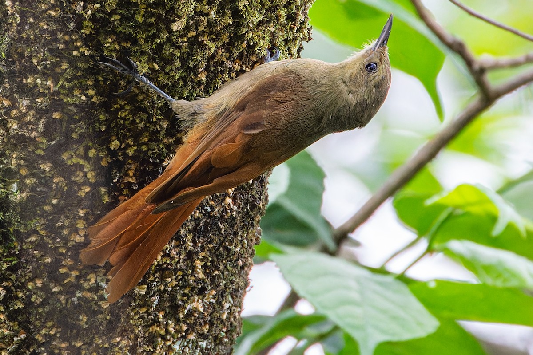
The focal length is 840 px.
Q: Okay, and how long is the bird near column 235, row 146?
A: 17.5 cm
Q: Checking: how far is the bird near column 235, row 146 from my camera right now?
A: 37.4 cm
